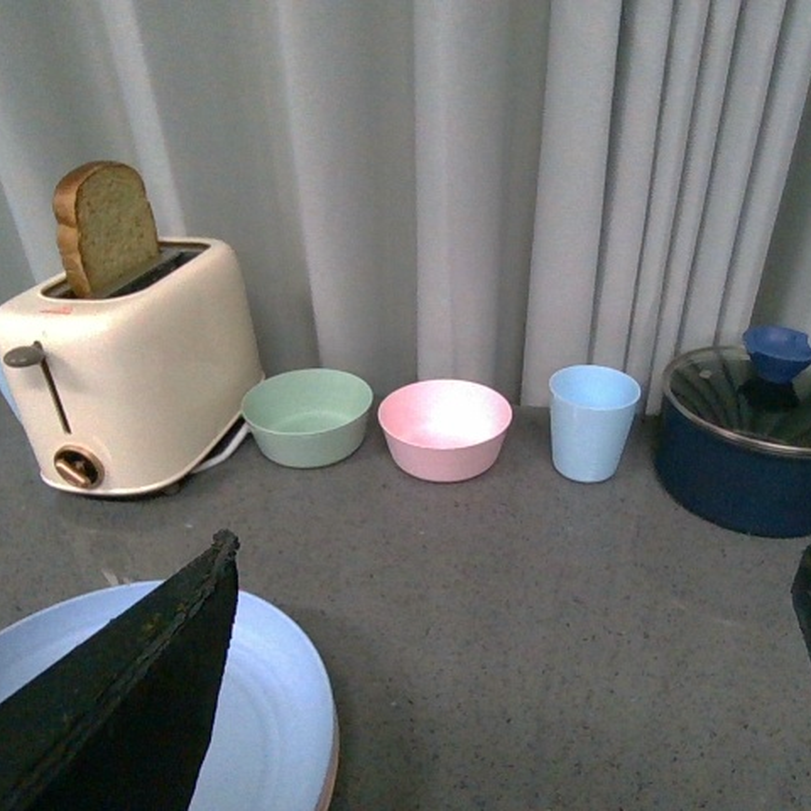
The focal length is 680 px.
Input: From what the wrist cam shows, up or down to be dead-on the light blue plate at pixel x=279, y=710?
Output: To point straight at the light blue plate at pixel x=279, y=710, the robot's hand shifts in its camera picture down.
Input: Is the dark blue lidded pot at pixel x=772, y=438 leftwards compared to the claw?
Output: No
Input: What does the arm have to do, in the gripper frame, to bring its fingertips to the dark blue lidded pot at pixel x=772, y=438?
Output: The fingertips will meet the dark blue lidded pot at pixel x=772, y=438 after a gripper-frame move of 22.1 centimeters right, 18.9 centimeters down and 33.6 centimeters forward.
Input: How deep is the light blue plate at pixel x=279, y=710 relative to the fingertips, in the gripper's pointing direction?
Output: Projected onto the approach axis, the distance from the fingertips to the light blue plate at pixel x=279, y=710 comes to 15.8 centimeters.
